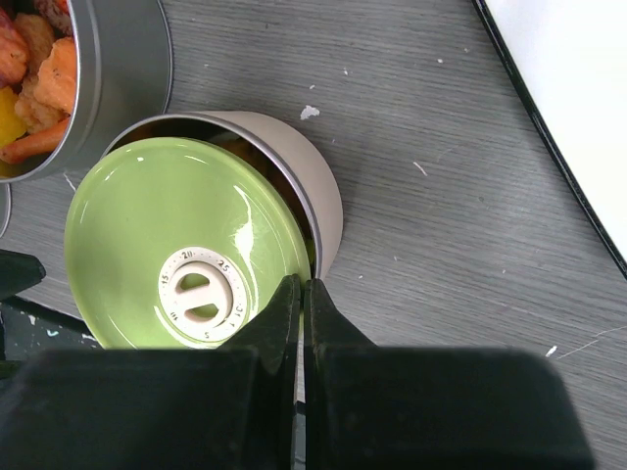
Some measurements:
pixel column 626, row 309 behind the lime-green lid at pixel column 176, row 255 (depth) (m):
0.03
the lime-green lid at pixel column 176, row 255 distance from pixel column 539, row 428 (m):
0.15
pixel column 461, row 177 distance from viewpoint (m):
0.19
point-to-point distance pixel column 35, row 181–pixel column 626, row 309 (m):
0.37
nearest to cam (pixel column 35, row 181|pixel column 539, row 428):
pixel column 539, row 428
pixel column 425, row 74 distance from viewpoint (m):
0.18
pixel column 425, row 74–pixel column 461, row 177 distance (m):
0.05
camera depth of pixel column 448, row 213 (m):
0.20
